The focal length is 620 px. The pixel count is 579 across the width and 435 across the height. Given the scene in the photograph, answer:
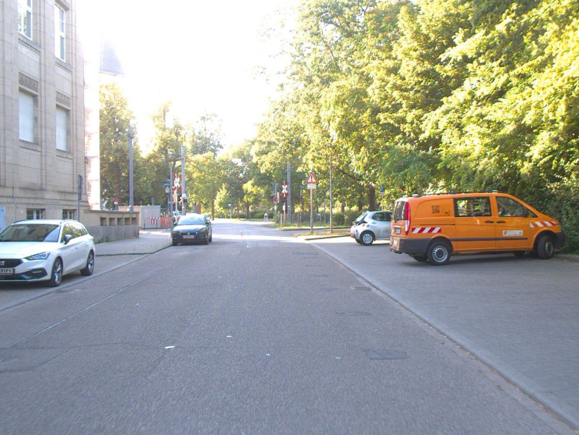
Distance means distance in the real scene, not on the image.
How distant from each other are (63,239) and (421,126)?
15.7 m

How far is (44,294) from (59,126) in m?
15.5

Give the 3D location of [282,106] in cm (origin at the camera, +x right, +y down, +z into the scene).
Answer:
(-46, -757, 4401)

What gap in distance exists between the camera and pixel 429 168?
2743cm

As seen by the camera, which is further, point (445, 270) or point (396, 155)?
point (396, 155)

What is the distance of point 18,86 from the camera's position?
2218 cm

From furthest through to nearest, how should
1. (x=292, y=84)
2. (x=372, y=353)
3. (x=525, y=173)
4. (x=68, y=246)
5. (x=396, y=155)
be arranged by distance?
(x=292, y=84) > (x=396, y=155) > (x=525, y=173) > (x=68, y=246) > (x=372, y=353)

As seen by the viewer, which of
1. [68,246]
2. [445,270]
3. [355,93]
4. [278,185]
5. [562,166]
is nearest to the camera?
[68,246]

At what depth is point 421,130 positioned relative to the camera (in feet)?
86.1

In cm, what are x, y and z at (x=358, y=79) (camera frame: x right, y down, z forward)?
(368, -696, 3257)

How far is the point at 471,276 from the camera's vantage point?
14238 millimetres

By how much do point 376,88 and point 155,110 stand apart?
51.0m

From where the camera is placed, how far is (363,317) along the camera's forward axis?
9331 millimetres

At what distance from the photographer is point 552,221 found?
17242 mm

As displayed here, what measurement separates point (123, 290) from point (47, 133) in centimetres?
1357

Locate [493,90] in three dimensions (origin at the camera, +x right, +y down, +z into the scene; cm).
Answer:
(740, -438, 2213)

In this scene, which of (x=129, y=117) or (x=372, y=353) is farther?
(x=129, y=117)

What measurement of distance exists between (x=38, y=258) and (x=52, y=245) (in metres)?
0.78

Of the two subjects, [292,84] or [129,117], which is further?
[129,117]

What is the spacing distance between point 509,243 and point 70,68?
20.1 m

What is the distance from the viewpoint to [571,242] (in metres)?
18.4

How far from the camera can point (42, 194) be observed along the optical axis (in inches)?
943

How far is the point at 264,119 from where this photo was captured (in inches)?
1875
